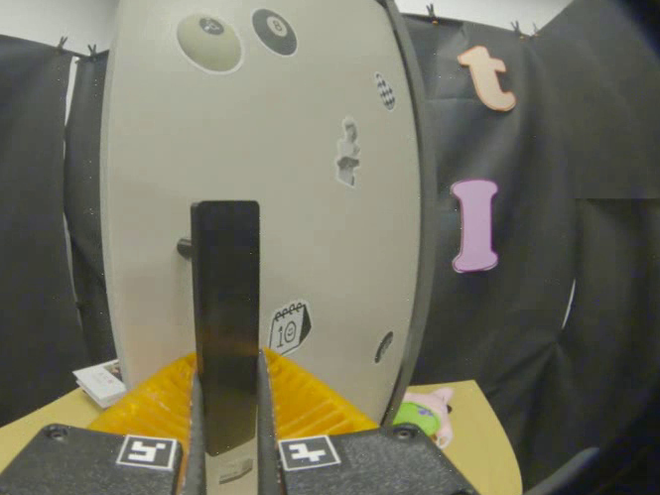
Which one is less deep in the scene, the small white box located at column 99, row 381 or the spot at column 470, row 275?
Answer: small white box located at column 99, row 381
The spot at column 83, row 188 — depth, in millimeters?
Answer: 800
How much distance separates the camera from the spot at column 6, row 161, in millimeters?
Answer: 536
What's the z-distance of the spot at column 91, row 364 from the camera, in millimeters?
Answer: 870
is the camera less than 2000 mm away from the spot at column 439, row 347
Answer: Yes
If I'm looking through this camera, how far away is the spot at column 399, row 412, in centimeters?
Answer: 61.5
